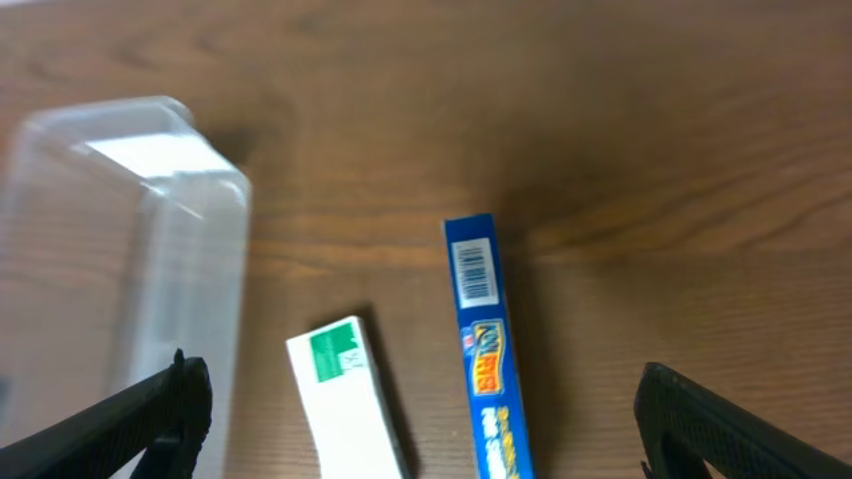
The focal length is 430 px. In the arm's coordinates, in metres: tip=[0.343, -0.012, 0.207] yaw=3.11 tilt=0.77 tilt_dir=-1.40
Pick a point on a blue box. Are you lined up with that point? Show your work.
Blue box: pixel (501, 443)
Spot straight below the gripper: (467, 389)
Error right in the picture ≈ 0.015 m
Error up in the picture ≈ -0.023 m
Picture right, in the arm's axes = (cos(yaw), sin(yaw)) = (cos(3.11), sin(3.11)) = (-1.000, 0.032)
Picture up, in the arm's axes = (-sin(yaw), cos(yaw)) = (-0.032, -1.000)
Move = error right × picture right + error up × picture up = 0.015 × (-1.000, 0.032) + (-0.023) × (-0.032, -1.000) = (-0.014, 0.023) m
Target = tip + move = (0.343, -0.012) + (-0.014, 0.023) = (0.329, 0.011) m
Length of the move = √((-0.014)² + 0.023²) = 0.027 m
Lined up (within 0.02 m)? 0.027 ≥ 0.02, so no
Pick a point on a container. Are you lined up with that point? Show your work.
Container: pixel (125, 198)
Spot straight below the gripper: (467, 389)
Error right in the picture ≈ -0.316 m
Error up in the picture ≈ 0.157 m
Picture right, in the arm's axes = (cos(yaw), sin(yaw)) = (cos(3.11), sin(3.11)) = (-1.000, 0.032)
Picture up, in the arm's axes = (-sin(yaw), cos(yaw)) = (-0.032, -1.000)
Move = error right × picture right + error up × picture up = -0.316 × (-1.000, 0.032) + 0.157 × (-0.032, -1.000) = (0.311, -0.167) m
Target = tip + move = (0.343, -0.012) + (0.311, -0.167) = (0.654, -0.179) m
Length of the move = √(0.311² + (-0.167)²) = 0.353 m
Lined up (within 0.02 m)? 0.353 ≥ 0.02, so no
